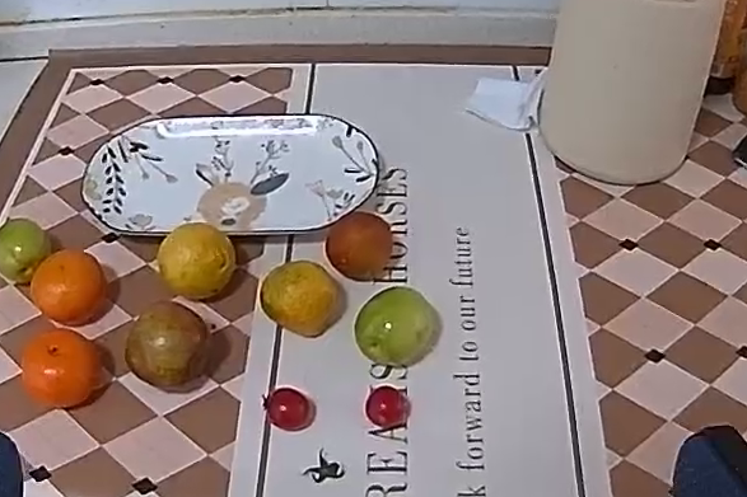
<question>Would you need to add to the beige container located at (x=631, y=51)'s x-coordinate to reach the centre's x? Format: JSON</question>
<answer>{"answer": "no"}</answer>
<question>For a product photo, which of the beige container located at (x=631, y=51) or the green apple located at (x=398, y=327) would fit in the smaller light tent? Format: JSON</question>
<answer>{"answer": "the green apple"}</answer>
